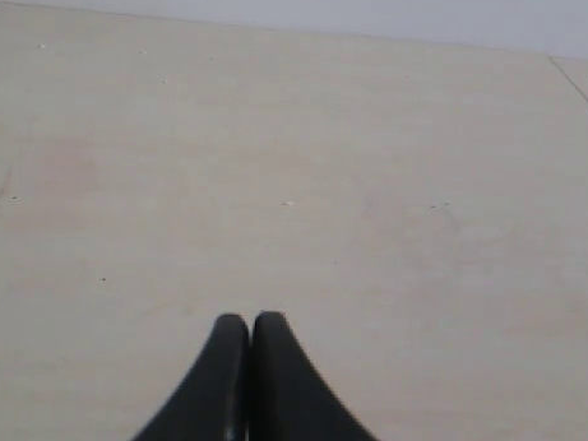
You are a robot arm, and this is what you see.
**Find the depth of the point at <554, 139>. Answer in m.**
about 0.542m

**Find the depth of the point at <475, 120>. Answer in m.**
about 0.553m

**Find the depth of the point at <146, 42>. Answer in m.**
about 0.595m

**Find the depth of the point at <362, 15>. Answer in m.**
about 0.659m

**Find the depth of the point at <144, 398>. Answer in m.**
about 0.289m

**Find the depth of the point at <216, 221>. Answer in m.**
about 0.398m

